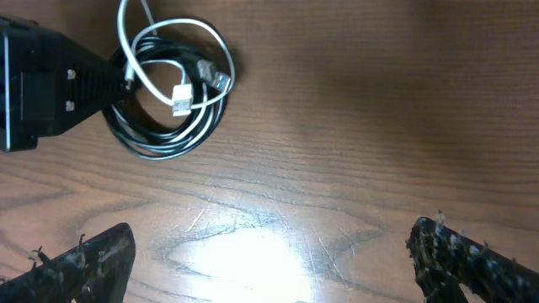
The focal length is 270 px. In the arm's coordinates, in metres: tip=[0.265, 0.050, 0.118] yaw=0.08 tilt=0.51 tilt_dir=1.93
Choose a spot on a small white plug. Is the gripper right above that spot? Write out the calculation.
Small white plug: at (182, 92)
Where the gripper would land: (292, 203)
Gap right in the picture ≈ -0.083 m
Gap up in the picture ≈ 0.088 m
Picture right, in the arm's axes = (cos(yaw), sin(yaw)) = (cos(0.08), sin(0.08)) = (0.997, 0.080)
Picture up, in the arm's axes = (-sin(yaw), cos(yaw)) = (-0.080, 0.997)
Move = gap right × picture right + gap up × picture up = -0.083 × (0.997, 0.080) + 0.088 × (-0.080, 0.997) = (-0.090, 0.081) m
Goal = tip + move = (0.265, 0.050) + (-0.090, 0.081) = (0.175, 0.131) m
Distance to move = √((-0.090)² + 0.081²) = 0.121 m
Lined up (within 0.02 m)? 0.121 ≥ 0.02, so no
